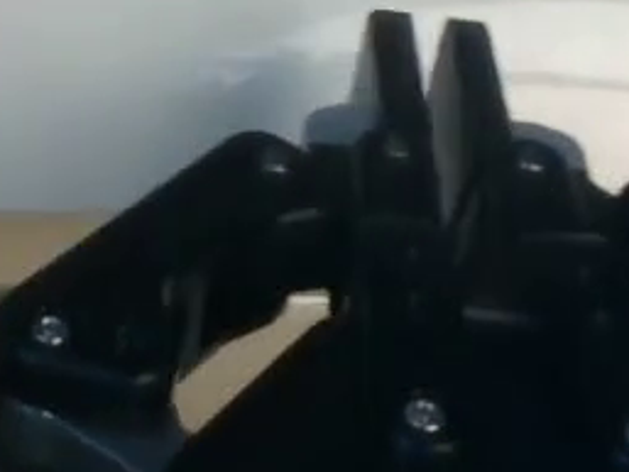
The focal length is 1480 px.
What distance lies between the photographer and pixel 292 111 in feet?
0.99

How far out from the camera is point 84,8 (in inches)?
11.54

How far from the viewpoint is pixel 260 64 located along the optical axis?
301 mm

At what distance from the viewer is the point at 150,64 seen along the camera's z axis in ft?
0.97

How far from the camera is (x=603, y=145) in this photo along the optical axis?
1.057 ft

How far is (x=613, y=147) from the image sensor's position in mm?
323

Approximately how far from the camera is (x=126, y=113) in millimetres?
294

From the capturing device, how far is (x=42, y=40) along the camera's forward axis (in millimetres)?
291

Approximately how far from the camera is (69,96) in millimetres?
292
